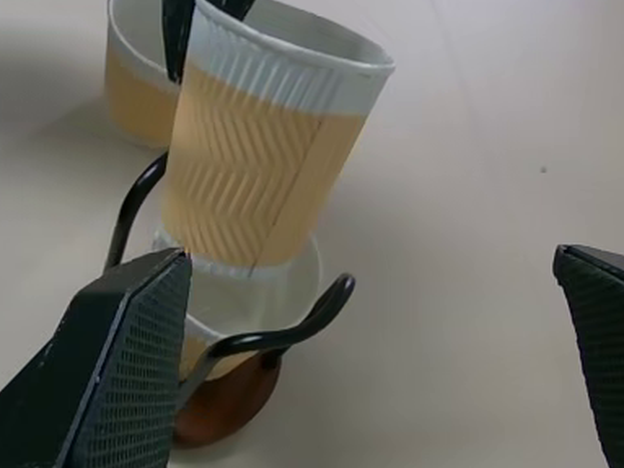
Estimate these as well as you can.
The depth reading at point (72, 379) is 6.6 cm.
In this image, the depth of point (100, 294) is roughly 8.0 cm.
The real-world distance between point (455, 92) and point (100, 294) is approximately 48.2 cm.
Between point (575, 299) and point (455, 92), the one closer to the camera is point (575, 299).
